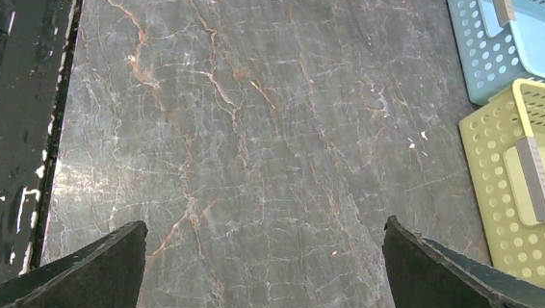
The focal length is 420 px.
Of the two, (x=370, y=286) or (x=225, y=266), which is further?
(x=370, y=286)

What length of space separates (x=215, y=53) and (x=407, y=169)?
8.76 inches

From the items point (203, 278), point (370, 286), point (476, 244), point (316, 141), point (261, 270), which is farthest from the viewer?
point (476, 244)

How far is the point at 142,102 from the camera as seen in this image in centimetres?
33.3

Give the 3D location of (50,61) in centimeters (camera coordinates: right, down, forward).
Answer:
(-16.7, -7.0, 31.5)

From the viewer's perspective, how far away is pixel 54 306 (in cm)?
8.3

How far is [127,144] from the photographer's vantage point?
31.5cm

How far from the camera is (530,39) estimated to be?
2.034 ft

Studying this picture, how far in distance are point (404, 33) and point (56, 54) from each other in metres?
0.379

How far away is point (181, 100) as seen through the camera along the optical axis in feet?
1.142

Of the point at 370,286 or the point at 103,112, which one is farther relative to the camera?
the point at 370,286

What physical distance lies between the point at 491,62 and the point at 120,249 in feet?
1.599

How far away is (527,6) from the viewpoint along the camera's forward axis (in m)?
0.633

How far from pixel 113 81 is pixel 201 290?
17.6cm

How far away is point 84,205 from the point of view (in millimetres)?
286

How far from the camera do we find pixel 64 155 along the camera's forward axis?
293 millimetres

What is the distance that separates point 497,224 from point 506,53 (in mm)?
191

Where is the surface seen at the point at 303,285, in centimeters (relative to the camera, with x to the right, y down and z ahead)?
(2.5, 10.7, 33.1)

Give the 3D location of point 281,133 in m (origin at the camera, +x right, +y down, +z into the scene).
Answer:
(0.008, -0.018, 0.378)

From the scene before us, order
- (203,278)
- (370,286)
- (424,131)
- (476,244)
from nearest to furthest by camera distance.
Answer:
1. (203,278)
2. (370,286)
3. (476,244)
4. (424,131)

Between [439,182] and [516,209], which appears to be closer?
[516,209]

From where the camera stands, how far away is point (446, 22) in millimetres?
553

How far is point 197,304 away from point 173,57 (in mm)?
205
